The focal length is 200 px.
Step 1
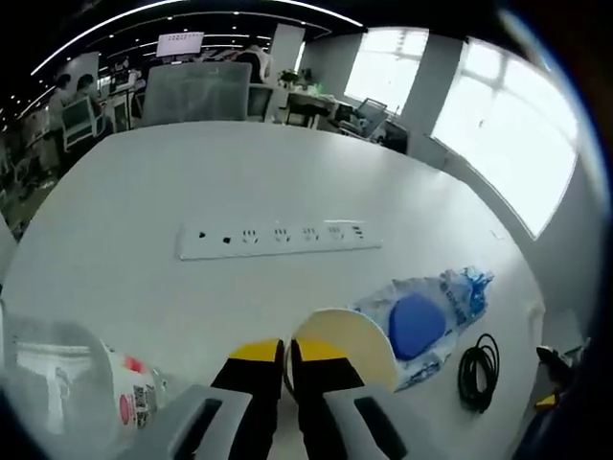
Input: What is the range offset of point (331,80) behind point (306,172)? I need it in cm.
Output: 289.6 cm
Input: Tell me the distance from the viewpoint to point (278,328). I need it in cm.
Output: 20.2 cm
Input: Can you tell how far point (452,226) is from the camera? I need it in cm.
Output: 41.5 cm
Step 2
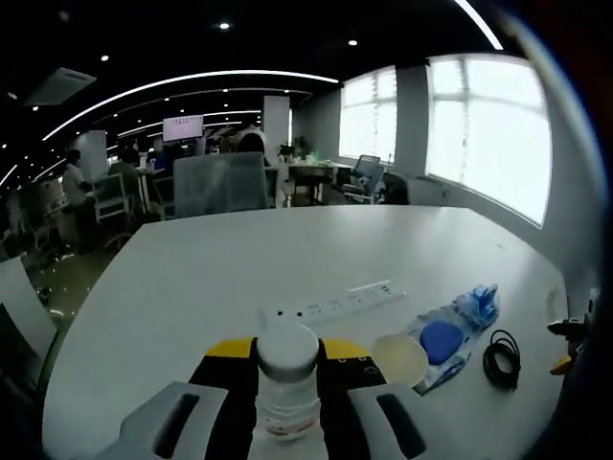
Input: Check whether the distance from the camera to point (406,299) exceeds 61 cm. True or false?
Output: false
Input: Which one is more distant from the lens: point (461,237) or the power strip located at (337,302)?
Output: point (461,237)
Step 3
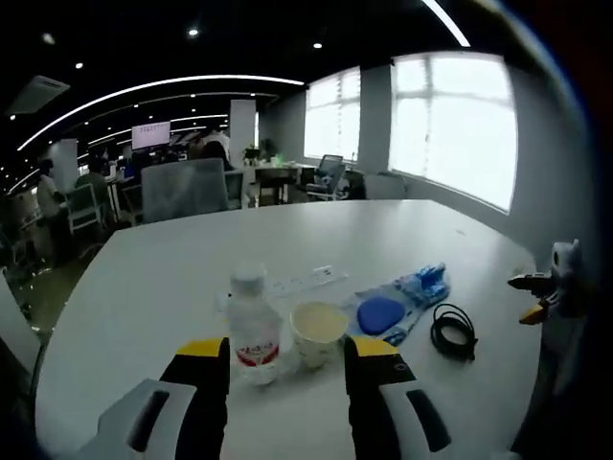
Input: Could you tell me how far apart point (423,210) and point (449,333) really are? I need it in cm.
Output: 83.1 cm
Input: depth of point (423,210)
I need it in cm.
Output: 92.9 cm
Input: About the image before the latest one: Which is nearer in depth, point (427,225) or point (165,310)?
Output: point (165,310)
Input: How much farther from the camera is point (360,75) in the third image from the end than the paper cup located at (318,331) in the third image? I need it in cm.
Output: 244.9 cm
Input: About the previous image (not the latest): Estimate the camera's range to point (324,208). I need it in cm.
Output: 83.5 cm
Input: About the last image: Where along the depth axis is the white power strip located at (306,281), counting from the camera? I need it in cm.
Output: 44.0 cm
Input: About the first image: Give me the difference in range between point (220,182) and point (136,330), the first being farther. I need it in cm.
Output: 18.9 cm
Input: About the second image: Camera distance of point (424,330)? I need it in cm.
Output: 27.4 cm
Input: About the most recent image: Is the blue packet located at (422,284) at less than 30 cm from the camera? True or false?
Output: false
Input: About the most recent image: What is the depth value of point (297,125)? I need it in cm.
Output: 420.7 cm
